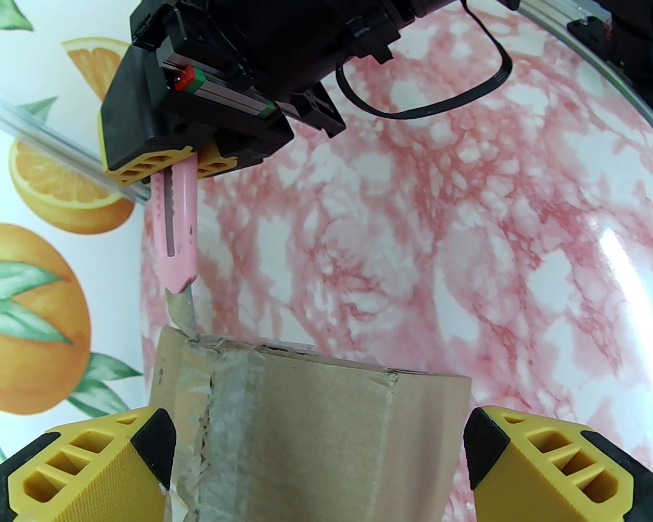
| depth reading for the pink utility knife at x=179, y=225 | 13.6 cm |
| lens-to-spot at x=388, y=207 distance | 31.1 cm |
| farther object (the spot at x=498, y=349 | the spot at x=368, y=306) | the spot at x=368, y=306 |
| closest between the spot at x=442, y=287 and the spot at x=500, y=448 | the spot at x=500, y=448 |
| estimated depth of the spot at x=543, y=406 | 18.8 cm |
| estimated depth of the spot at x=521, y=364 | 20.8 cm |
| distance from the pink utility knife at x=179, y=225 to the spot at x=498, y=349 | 22.5 cm |
